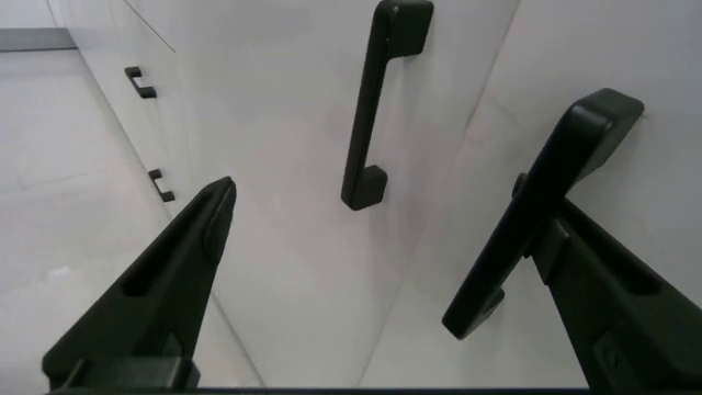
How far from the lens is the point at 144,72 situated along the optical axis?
0.604m

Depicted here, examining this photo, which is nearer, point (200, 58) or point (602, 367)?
point (602, 367)

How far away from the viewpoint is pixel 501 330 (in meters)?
0.148

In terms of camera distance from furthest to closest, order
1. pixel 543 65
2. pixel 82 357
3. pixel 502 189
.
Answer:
pixel 502 189 > pixel 543 65 > pixel 82 357

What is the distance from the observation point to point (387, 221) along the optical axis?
18.9 centimetres

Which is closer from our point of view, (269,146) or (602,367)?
(602,367)

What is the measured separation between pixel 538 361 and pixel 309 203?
0.163 meters

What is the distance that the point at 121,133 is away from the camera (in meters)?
1.165

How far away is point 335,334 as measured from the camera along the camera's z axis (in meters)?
0.278

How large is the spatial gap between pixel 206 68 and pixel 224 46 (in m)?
0.060

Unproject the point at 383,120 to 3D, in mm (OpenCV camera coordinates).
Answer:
(16, -37, 169)

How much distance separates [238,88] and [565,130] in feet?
0.873

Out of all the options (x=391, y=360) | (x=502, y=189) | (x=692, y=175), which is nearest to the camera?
(x=692, y=175)

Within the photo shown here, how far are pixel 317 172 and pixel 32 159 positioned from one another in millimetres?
1240

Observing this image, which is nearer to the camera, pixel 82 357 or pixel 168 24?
pixel 82 357

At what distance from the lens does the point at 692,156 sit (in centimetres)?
8.7

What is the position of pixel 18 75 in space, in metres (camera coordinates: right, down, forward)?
(-1.323, -0.498, 1.417)

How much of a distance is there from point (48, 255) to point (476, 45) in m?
1.027

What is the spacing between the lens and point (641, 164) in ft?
0.313

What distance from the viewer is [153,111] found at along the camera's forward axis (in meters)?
0.630

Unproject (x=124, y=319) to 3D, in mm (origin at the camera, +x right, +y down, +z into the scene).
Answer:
(-43, 23, 68)

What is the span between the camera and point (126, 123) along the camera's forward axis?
37.10 inches

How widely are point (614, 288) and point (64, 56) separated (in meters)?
2.061
